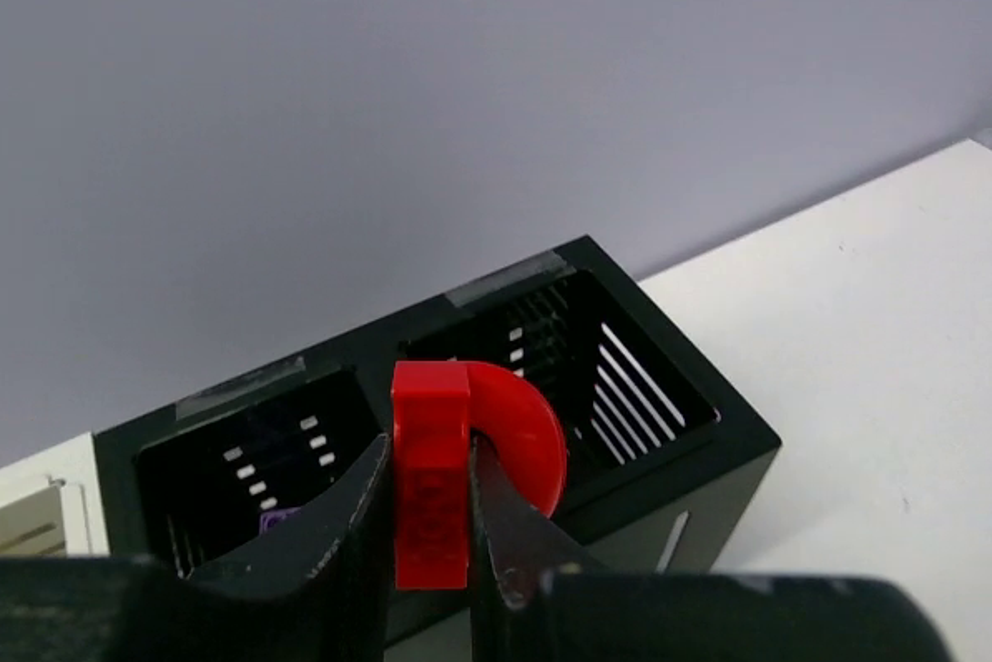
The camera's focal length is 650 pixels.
- the black container at (710, 443) left/right from fingers: Right by 79 mm.
- the black container at (710, 443) offset from fingertips along pointing direction: 23 mm.
- depth reading for the red lego at (432, 468): 127 mm.
